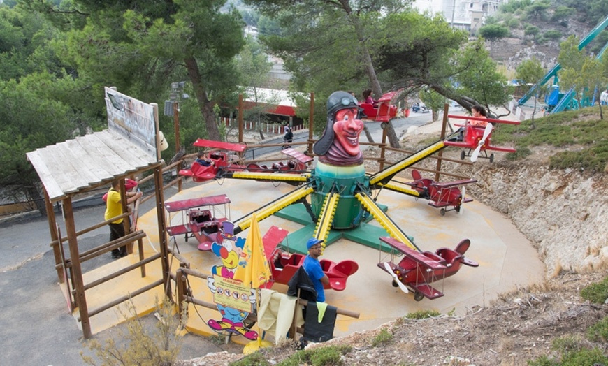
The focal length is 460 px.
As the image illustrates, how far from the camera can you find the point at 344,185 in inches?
377

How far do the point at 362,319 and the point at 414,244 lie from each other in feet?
6.91

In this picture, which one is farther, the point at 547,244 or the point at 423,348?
the point at 547,244

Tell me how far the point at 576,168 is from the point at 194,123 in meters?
15.4

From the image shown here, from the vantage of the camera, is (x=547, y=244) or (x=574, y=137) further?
(x=574, y=137)

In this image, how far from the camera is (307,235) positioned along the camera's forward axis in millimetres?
9625

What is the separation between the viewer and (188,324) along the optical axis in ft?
22.2

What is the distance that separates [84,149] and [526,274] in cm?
795

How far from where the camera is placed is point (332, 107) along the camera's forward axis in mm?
9531

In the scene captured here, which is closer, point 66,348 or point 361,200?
point 66,348

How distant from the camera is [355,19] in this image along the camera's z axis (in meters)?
15.2

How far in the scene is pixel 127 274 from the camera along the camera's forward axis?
822 cm

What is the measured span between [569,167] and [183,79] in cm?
1519

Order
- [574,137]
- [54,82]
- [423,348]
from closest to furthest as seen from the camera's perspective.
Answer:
1. [423,348]
2. [574,137]
3. [54,82]

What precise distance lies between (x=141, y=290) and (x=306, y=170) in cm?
520

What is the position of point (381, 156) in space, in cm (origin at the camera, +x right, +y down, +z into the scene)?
(230, -79, 1357)

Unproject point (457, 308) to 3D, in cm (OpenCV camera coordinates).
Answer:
(245, 200, 736)

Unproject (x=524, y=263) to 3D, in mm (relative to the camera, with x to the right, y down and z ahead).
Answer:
(4286, 1569, 8953)

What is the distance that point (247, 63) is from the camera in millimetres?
33344

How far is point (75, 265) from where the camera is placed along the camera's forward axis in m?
6.16

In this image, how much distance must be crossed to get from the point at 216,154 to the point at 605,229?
27.5 feet

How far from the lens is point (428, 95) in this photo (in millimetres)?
28234

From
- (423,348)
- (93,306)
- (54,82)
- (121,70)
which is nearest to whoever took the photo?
(423,348)
